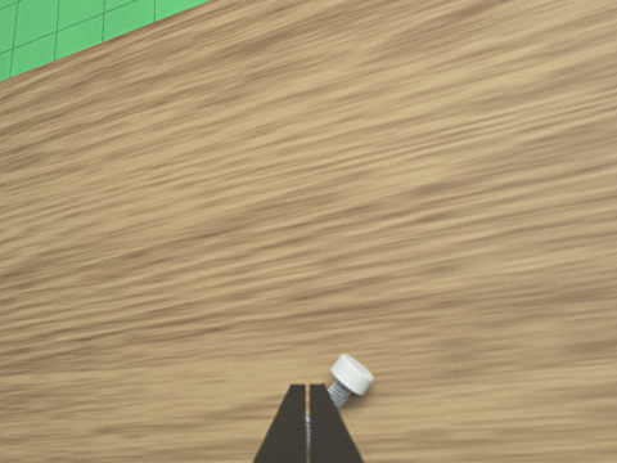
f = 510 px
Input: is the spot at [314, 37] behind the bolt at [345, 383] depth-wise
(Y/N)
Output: Y
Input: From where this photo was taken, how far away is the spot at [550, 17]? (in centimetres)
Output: 15.3 centimetres
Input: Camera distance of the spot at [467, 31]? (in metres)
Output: 0.162 metres
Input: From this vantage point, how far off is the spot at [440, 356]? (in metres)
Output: 0.141 metres
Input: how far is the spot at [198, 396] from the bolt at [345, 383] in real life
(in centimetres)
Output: 5.5 centimetres
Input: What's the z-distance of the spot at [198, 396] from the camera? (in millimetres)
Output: 165 millimetres
